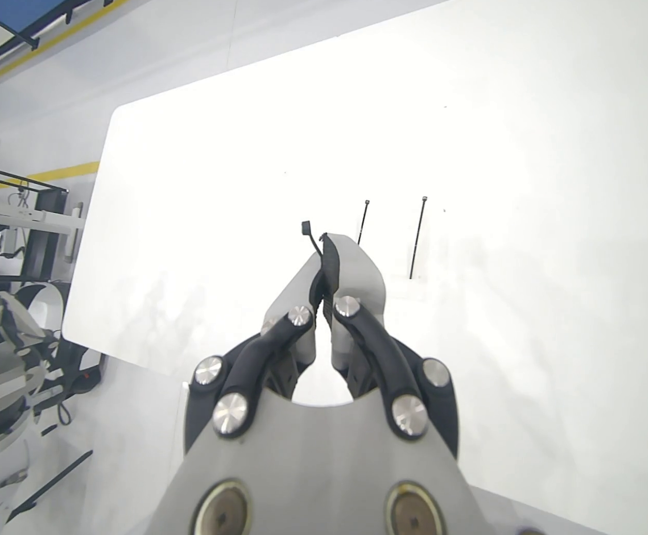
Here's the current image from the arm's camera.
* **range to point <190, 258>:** 43 centimetres
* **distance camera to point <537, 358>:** 23 centimetres
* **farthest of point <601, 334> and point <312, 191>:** Point <312, 191>
